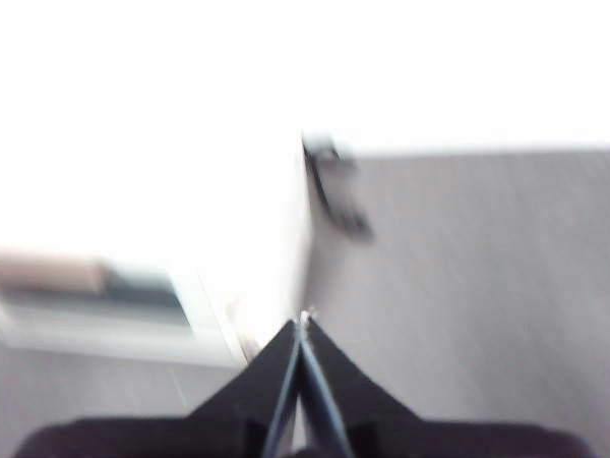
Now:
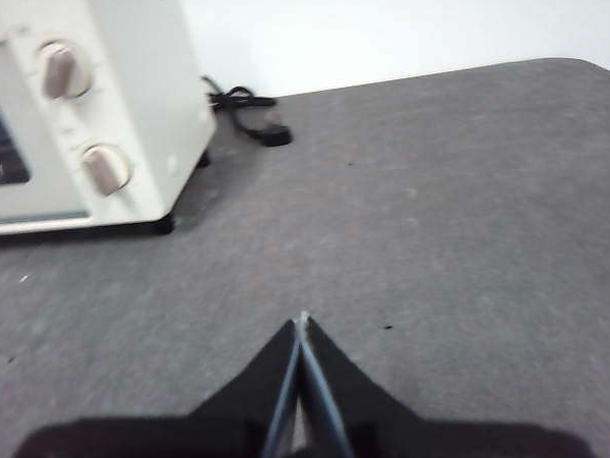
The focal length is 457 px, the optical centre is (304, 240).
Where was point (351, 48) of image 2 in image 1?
[438, 118]
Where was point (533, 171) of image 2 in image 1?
[575, 334]
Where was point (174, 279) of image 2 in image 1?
hidden
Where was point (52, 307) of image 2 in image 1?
hidden
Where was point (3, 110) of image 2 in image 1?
[183, 293]
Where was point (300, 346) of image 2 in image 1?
on the gripper
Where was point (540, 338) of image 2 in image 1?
out of view
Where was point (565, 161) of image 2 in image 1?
[604, 327]
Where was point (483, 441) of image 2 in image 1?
on the gripper
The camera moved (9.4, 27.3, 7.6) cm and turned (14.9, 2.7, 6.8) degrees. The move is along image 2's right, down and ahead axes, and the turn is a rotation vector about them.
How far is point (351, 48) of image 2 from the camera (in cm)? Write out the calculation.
In image 1: (438, 118)
Lens distortion: small
With the camera's turn undone = (438, 118) rotated by (-14.9, -2.7, -6.8) degrees = (403, 227)
Parallax in y = 227 − 48 = 179 px
Pixels from centre = 227 − 240 = -13 px
Depth = (focal length × move down − pixels from centre × move ahead) / parallax = (457 × 27.3 − (-13) × 7.6) / 179 = (12476.1 − (-98.8)) / 179 = 12574.9 / 179 = 70.3 cm
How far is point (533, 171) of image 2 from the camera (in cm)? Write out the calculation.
In image 1: (575, 334)
Lens distortion: small
With the camera's turn undone = (575, 334) rotated by (-14.9, -2.7, -6.8) degrees = (584, 428)
Parallax in y = 428 − 171 = 257 px
Pixels from centre = 428 − 240 = 188 px
Depth = (focal length × move down − pixels from centre × move ahead) / parallax = (457 × 27.3 − 188 × 7.6) / 257 = (12476.1 − 1428.8) / 257 = 11047.3 / 257 = 43.0 cm
